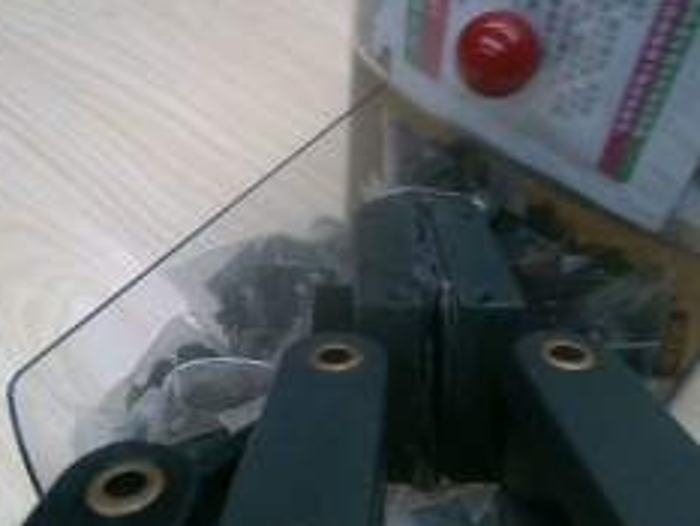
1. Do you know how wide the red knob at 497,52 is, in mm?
17
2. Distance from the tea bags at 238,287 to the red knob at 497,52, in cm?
10
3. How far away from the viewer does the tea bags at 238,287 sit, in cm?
19
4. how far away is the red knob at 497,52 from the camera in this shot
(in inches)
5
